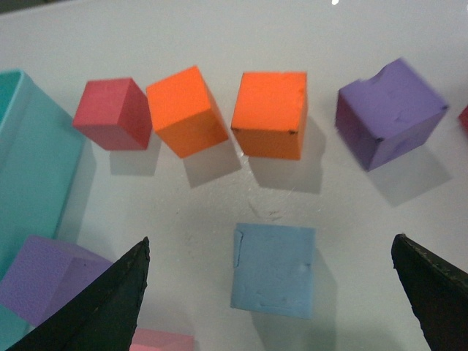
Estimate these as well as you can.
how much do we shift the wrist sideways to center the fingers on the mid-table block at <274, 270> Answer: 2.0 cm right
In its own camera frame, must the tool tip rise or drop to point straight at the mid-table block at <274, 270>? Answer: down
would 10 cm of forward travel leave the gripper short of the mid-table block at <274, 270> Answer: no
